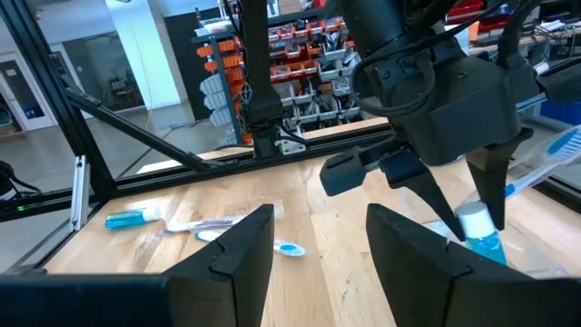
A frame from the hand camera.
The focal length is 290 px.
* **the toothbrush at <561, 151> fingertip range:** 186 mm
